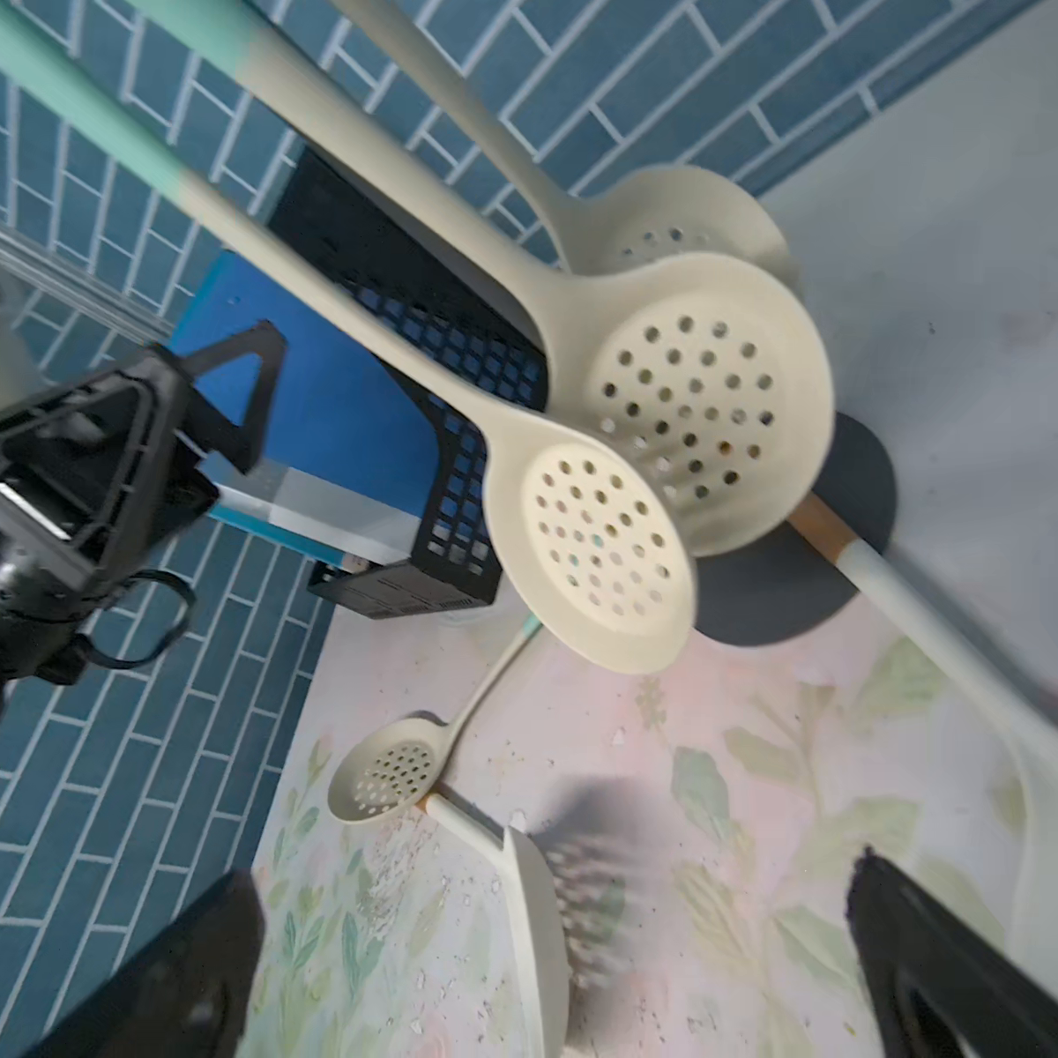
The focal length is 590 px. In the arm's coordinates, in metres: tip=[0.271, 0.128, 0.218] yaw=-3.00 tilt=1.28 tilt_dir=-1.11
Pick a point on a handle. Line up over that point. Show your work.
Handle: pixel (281, 90)
Where the gripper would land: (980, 989)
Error right in the image: about -0.011 m
Error up in the image: about 0.171 m
Image right, in the arm's axes = (cos(yaw), sin(yaw)) = (cos(-3.00), sin(-3.00)) = (-0.990, -0.141)
Image up, in the arm's axes = (-sin(yaw), cos(yaw)) = (0.141, -0.990)
Move = error right * image right + error up * image up = -0.011 * (-0.990, -0.141) + 0.171 * (0.141, -0.990) = (0.035, -0.168) m
Target = tip + move = (0.271, 0.128) + (0.035, -0.168) = (0.306, -0.040) m
Length of the move = sqrt(0.035^2 + (-0.168)^2) = 0.172 m
Lined up already (within 0.02 m)? 0.172 >= 0.02, so no
